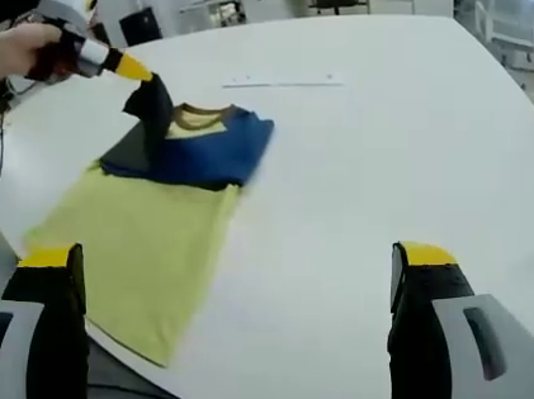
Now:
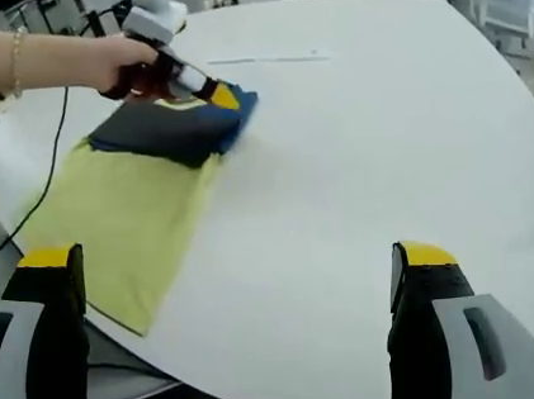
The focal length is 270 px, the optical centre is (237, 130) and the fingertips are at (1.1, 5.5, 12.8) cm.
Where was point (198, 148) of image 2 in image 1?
[217, 177]
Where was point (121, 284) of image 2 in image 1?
[141, 315]
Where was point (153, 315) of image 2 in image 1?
[173, 345]
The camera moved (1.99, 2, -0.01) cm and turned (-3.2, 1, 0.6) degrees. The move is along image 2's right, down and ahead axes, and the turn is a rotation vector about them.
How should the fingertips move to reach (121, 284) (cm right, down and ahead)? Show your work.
Same point in image 1: (141, 315)
Lens distortion: too large to triangulate
Estimated depth ≈ 23.9 cm
Right of the camera ≈ -12.6 cm
Down from the camera ≈ 16.9 cm
From the fingertips = (right, down, depth) − fingertips = (-12.6, 16.9, 23.9) − (1.1, 5.5, 12.8) = (-13.7, 11.4, 11.1) cm
Would closing now pinch that exact spot? no
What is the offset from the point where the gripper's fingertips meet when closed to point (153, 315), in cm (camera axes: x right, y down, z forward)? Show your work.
Same point in image 1: (173, 345)
Lens distortion: too large to triangulate
Estimated depth ≈ 20.6 cm
Right of the camera ≈ -8.1 cm
Down from the camera ≈ 18.0 cm
From the fingertips = (right, down, depth) − fingertips = (-8.1, 18.0, 20.6) − (1.1, 5.5, 12.8) = (-9.2, 12.5, 7.8) cm
Would closing now pinch that exact spot? no
